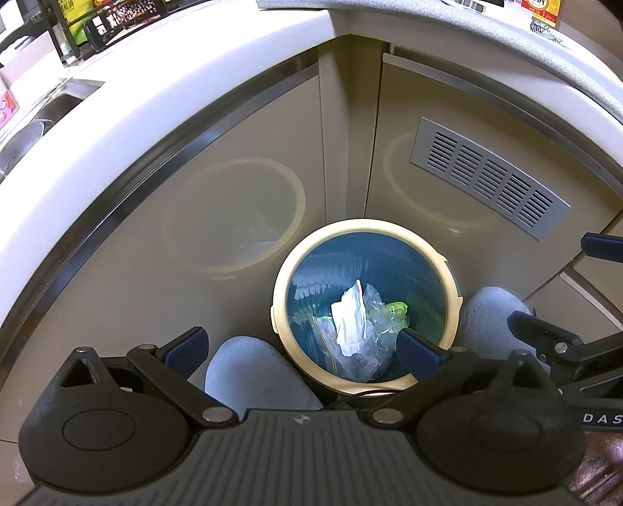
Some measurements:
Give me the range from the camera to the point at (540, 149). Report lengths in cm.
21.5
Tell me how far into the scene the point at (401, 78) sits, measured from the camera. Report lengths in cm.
28.9
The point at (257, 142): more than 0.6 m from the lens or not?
no
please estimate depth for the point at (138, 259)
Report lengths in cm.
22.2
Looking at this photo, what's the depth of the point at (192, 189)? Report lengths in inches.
9.3
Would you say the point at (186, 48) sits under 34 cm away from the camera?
yes
